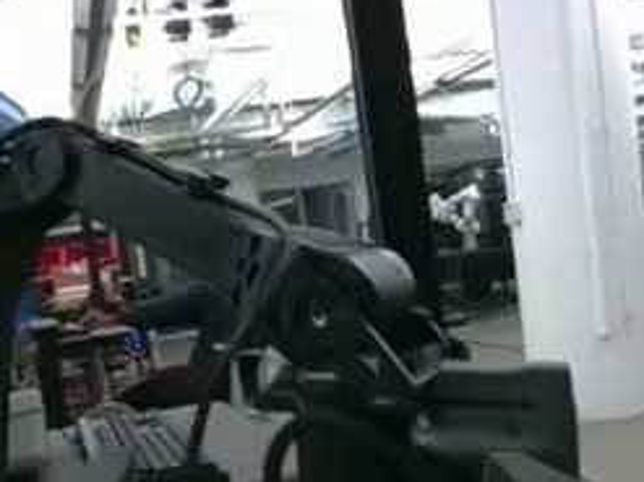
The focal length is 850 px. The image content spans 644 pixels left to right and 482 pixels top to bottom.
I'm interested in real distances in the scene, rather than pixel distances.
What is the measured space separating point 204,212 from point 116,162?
63mm

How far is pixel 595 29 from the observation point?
413.6 centimetres

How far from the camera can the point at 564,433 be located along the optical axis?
1.163 feet

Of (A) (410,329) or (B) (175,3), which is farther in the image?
(B) (175,3)

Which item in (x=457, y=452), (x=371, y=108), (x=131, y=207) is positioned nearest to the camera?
(x=457, y=452)

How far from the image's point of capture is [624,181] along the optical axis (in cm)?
409.5

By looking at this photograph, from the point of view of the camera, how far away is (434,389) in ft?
1.243

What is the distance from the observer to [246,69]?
4911 mm

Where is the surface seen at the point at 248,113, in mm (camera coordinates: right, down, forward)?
(-431, -718, 4911)

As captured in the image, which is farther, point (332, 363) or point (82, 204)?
point (82, 204)

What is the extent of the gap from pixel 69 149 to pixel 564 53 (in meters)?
3.846

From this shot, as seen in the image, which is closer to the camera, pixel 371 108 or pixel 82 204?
pixel 82 204

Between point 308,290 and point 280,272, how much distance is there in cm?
1.6

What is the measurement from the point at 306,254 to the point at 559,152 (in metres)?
3.820

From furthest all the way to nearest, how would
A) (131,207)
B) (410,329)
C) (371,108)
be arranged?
(371,108)
(131,207)
(410,329)

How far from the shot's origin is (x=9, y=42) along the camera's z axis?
379.1 cm

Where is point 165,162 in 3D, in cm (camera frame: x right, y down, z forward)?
(-8.4, -4.1, 45.1)

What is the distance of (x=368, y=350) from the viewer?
37.6cm

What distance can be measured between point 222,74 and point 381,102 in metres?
4.413

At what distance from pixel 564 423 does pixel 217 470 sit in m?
0.659

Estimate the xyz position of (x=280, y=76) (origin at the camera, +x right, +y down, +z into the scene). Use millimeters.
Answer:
(-254, -921, 4931)

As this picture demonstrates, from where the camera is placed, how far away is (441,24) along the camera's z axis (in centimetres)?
506.9

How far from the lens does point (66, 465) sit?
102.2 cm
